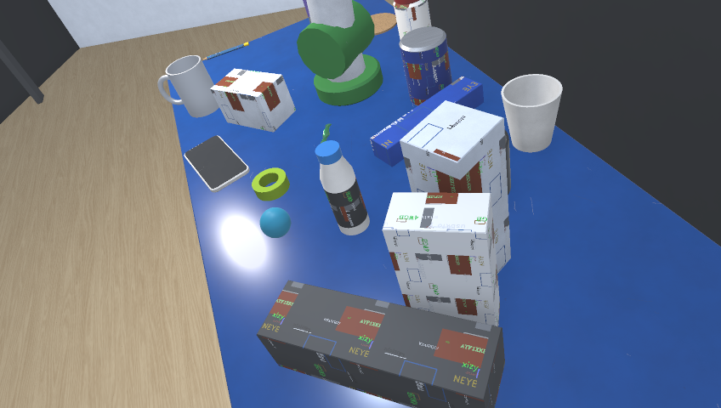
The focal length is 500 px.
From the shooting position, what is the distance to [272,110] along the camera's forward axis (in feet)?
2.880

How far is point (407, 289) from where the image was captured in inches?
18.99

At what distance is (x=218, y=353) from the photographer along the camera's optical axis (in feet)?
5.132

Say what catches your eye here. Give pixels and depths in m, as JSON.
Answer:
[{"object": "can", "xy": [425, 62], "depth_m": 0.771}, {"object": "box", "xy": [385, 348], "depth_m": 0.464}]

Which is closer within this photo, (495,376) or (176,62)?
(495,376)

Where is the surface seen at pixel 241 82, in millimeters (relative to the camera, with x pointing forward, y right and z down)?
(893, -214, -218)

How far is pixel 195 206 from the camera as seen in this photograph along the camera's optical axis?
2.607ft

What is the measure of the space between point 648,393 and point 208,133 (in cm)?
79.7

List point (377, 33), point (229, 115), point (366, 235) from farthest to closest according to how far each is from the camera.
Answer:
point (377, 33)
point (229, 115)
point (366, 235)

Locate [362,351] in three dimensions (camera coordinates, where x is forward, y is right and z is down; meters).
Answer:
(0.467, 0.002, 0.138)

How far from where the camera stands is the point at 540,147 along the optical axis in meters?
0.692

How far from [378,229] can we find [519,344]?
237 millimetres

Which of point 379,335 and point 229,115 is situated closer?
point 379,335

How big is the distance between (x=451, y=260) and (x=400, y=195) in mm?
73

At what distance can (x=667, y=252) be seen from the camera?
540mm

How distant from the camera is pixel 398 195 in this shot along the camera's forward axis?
1.478 feet

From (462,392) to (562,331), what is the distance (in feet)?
0.497

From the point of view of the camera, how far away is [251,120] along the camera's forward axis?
0.904 metres
